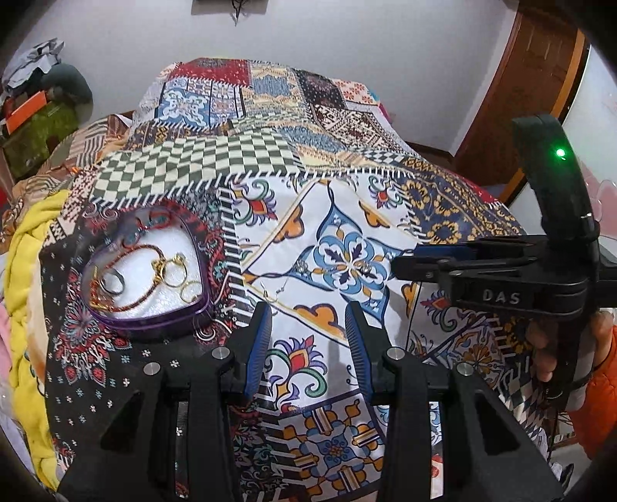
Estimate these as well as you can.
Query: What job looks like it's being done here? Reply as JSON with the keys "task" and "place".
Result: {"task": "handling or sorting jewelry with grippers", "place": "on a bed"}
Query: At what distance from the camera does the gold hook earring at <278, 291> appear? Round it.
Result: Roughly 7 inches
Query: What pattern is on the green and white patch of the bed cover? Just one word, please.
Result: Checkered
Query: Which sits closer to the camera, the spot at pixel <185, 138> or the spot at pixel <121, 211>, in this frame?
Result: The spot at pixel <121, 211>
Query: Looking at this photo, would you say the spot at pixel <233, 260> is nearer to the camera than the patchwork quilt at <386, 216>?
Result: Yes
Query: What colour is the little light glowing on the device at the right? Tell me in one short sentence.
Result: The little light is green.
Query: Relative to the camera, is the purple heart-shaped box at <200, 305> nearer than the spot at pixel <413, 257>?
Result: Yes
